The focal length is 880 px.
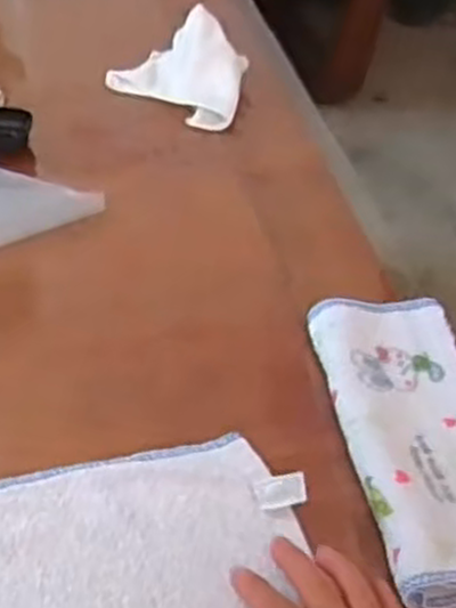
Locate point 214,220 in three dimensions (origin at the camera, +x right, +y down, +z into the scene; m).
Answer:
(-0.012, -0.070, 0.786)

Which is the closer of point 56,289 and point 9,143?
point 56,289

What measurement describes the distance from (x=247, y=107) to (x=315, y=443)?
42.1cm

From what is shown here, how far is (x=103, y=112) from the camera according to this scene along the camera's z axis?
2.971 ft

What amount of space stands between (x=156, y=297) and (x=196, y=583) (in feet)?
0.843

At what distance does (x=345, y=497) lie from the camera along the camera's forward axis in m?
0.582

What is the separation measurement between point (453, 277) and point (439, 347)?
0.908 m

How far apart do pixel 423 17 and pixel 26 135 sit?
1572 mm

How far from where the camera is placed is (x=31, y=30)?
99.0 centimetres

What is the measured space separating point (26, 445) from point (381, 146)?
1.303 m

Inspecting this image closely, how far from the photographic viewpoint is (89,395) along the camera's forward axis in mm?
635

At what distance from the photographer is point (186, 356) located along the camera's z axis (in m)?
0.666

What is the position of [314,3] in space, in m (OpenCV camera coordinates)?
(0.187, -0.656, 2.089)

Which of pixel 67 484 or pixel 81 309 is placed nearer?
pixel 67 484

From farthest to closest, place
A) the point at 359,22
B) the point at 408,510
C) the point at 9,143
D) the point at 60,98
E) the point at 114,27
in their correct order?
the point at 359,22 > the point at 114,27 > the point at 60,98 > the point at 9,143 > the point at 408,510

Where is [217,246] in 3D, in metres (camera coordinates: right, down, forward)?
(-0.010, -0.046, 0.762)

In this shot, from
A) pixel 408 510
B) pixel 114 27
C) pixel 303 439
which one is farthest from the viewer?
pixel 114 27

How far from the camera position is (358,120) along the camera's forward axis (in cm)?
183.6

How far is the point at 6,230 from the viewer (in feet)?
2.476

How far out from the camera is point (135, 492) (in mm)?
569

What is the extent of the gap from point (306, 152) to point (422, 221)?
79.7 cm

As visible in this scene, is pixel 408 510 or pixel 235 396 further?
pixel 235 396

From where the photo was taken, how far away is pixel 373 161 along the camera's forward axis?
172.6 cm
